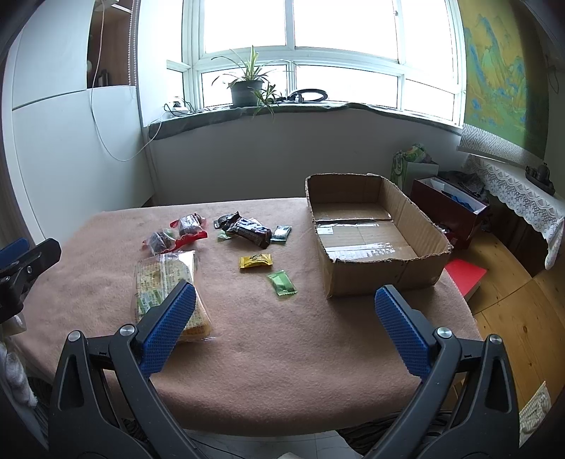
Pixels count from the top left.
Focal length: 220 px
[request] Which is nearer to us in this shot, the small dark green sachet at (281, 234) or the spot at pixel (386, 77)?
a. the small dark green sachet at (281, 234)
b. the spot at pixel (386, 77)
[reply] a
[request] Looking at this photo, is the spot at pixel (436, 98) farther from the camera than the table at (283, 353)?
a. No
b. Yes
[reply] b
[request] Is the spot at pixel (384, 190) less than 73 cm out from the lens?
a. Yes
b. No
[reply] a
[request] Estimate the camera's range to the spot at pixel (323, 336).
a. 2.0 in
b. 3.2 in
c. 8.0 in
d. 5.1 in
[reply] c
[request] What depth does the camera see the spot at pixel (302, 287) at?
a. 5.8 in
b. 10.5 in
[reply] b
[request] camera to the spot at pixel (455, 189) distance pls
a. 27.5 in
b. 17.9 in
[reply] a
